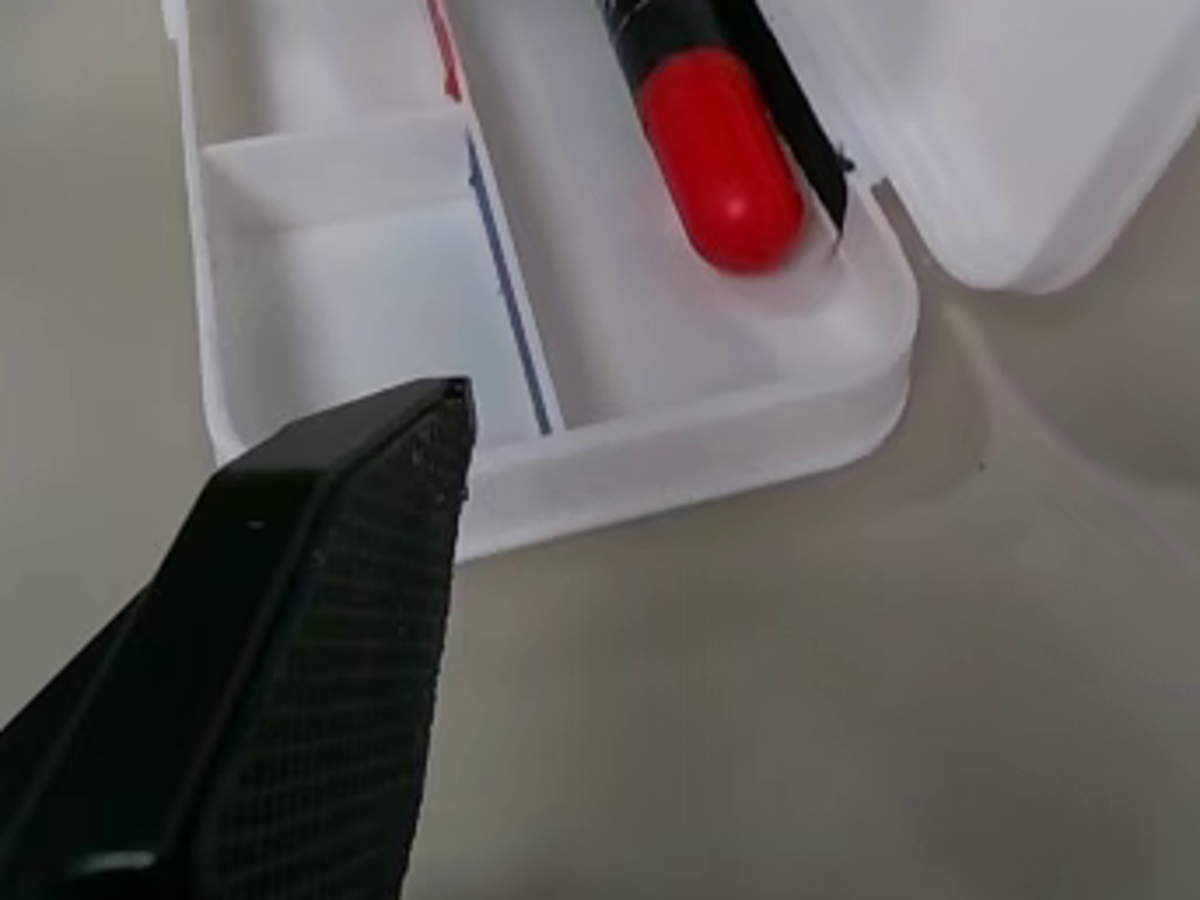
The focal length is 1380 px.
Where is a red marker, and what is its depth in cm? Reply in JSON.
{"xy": [701, 113], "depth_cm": 18.4}
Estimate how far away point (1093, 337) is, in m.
0.181
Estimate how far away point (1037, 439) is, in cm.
17.0
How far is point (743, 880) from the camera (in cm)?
13.2
